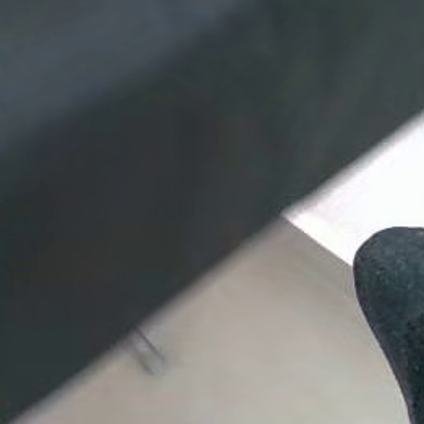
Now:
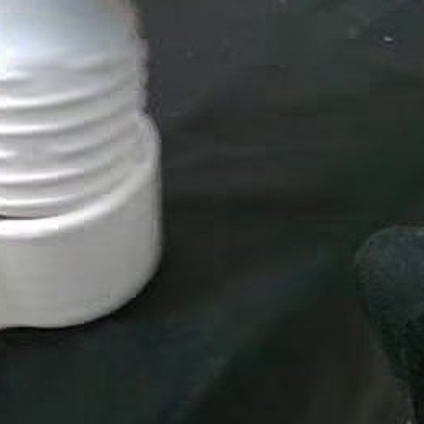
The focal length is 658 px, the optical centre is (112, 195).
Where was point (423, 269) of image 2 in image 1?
on the gripper
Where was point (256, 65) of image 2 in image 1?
out of view
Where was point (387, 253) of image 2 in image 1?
on the gripper
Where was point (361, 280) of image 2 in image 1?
on the gripper
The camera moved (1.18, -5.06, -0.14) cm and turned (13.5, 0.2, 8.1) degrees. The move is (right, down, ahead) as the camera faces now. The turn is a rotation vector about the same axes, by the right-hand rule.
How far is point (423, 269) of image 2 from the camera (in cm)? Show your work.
Same point in image 1: it moves with the camera, so can't triangulate
Depth by eye ≈ 8.5 cm
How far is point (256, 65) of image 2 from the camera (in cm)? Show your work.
Same point in image 1: out of view, so can't triangulate
Depth by eye ≈ 32.8 cm
